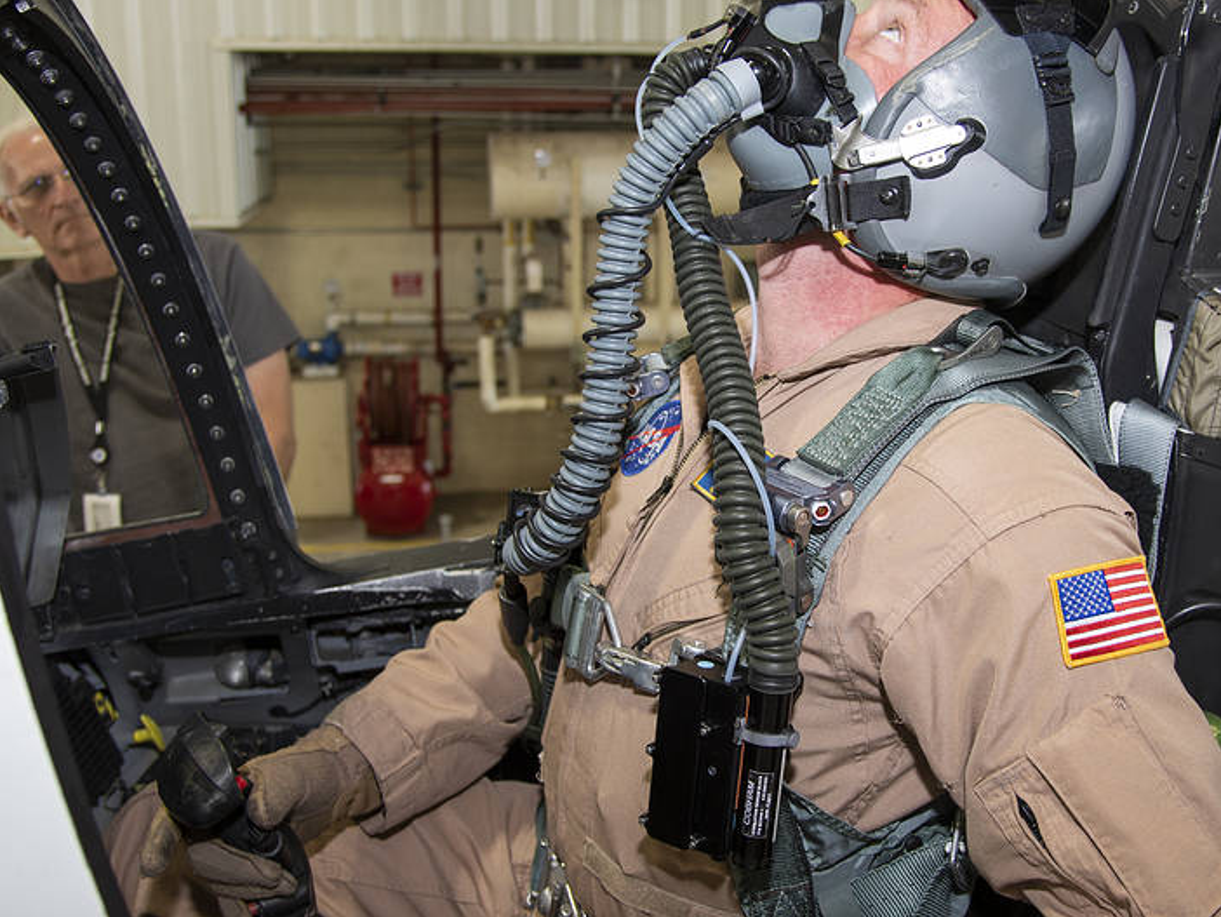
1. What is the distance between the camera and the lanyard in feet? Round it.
7 feet.
